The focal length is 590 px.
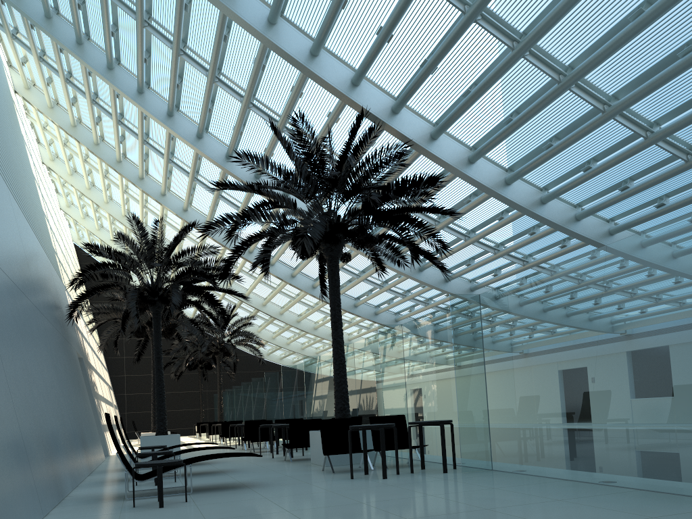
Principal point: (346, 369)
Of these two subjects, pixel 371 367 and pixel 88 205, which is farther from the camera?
pixel 88 205

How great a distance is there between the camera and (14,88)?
20925mm

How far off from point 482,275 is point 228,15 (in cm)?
1071

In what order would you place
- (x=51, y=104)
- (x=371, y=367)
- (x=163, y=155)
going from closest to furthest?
(x=371, y=367)
(x=163, y=155)
(x=51, y=104)

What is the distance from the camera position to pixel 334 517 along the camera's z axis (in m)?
5.55

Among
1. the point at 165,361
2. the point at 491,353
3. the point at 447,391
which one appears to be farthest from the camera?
the point at 165,361

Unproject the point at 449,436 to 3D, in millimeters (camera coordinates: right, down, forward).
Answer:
(1747, 1141, 9924)

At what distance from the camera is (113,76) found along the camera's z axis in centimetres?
1614

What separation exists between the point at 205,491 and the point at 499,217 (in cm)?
1010

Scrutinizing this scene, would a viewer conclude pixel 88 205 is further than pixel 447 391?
Yes

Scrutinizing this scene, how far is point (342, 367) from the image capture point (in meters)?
11.6

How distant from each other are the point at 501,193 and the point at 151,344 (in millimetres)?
14080

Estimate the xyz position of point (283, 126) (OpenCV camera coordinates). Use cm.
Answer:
(-151, -586, 1423)

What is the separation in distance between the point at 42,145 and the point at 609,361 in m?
28.2

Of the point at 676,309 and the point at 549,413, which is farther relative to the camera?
the point at 549,413

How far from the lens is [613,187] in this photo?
12364 millimetres

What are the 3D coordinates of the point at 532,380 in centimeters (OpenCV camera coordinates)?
(246, 14, 778)

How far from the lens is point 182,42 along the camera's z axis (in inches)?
545

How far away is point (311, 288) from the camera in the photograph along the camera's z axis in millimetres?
23865

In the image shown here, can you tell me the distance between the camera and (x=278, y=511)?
19.8ft

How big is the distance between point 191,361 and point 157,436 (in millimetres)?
20643

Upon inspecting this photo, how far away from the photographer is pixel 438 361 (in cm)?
1020

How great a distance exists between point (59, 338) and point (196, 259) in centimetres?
382
